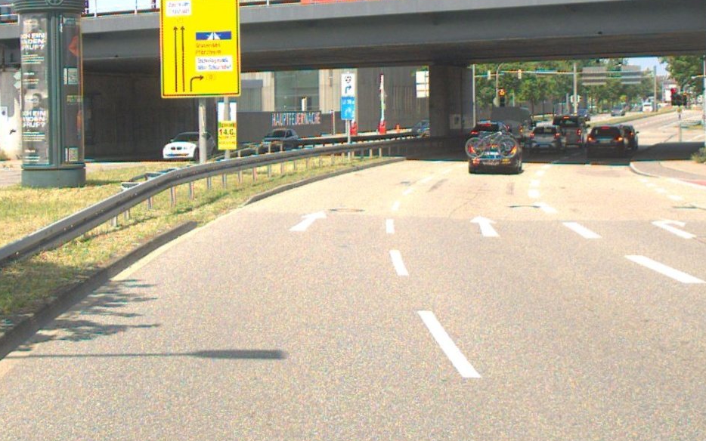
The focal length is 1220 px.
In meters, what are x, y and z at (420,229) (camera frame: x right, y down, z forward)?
(1.12, 0.13, 20.77)

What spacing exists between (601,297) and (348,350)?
423 centimetres

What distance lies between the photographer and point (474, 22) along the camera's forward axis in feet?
176

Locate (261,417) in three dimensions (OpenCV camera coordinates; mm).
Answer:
(-502, 1030, 6728)

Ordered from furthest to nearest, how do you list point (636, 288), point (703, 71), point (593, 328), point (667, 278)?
point (703, 71), point (667, 278), point (636, 288), point (593, 328)

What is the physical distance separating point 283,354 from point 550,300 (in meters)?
4.04

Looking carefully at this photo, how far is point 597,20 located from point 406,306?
139 ft

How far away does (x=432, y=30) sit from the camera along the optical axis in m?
54.5

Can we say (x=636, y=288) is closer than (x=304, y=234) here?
Yes

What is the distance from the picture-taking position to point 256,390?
24.5 feet

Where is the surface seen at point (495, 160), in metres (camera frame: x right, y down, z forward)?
(4.88, -2.00, 42.71)

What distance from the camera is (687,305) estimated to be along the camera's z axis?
11986 mm

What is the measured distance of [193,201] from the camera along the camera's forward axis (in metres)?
24.8

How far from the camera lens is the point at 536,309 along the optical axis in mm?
11510

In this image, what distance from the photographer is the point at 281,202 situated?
1061 inches

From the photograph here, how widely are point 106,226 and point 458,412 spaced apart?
11544 millimetres

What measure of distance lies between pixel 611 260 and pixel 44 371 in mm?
10009

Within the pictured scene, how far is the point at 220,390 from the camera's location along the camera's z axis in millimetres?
7412

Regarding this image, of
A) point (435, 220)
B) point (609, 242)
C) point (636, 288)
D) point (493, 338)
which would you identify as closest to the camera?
point (493, 338)

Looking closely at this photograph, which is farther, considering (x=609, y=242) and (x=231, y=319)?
(x=609, y=242)

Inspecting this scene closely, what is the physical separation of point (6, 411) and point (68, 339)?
2360mm

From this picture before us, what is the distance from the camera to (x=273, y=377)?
7773 mm

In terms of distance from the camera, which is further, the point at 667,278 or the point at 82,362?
the point at 667,278
